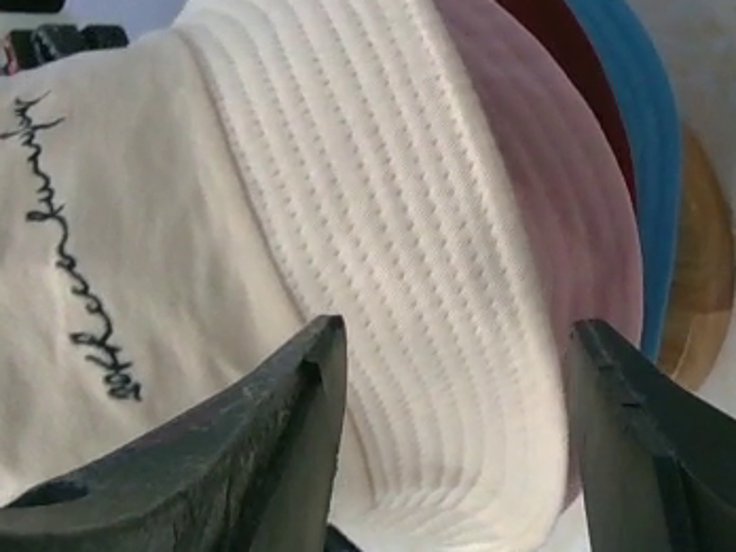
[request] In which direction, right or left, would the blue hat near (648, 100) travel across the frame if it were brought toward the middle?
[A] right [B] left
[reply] B
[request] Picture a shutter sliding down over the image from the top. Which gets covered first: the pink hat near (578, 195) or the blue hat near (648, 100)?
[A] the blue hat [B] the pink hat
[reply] A
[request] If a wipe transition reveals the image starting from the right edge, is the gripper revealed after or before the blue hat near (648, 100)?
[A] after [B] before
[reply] A
